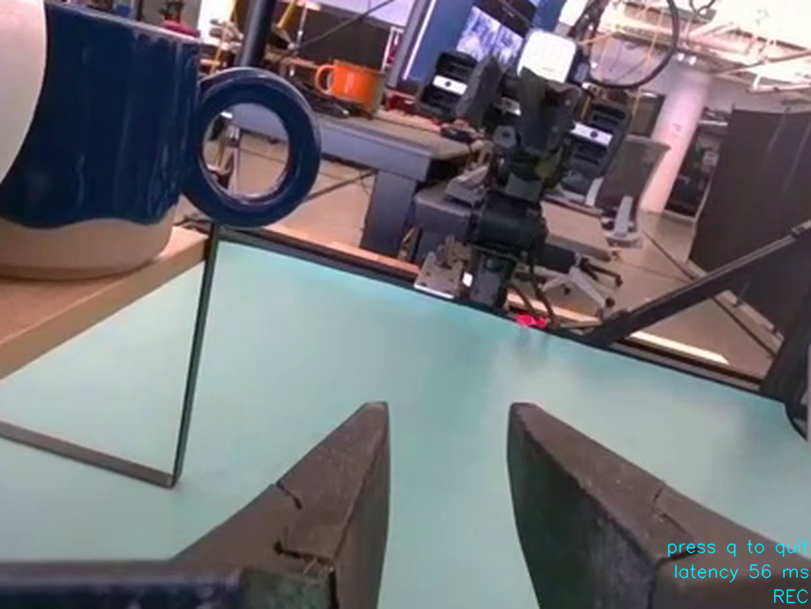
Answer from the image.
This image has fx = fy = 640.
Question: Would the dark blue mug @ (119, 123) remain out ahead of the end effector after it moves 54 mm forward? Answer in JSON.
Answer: {"answer": true}

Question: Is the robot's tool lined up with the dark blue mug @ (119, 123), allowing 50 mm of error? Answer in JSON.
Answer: {"answer": false}

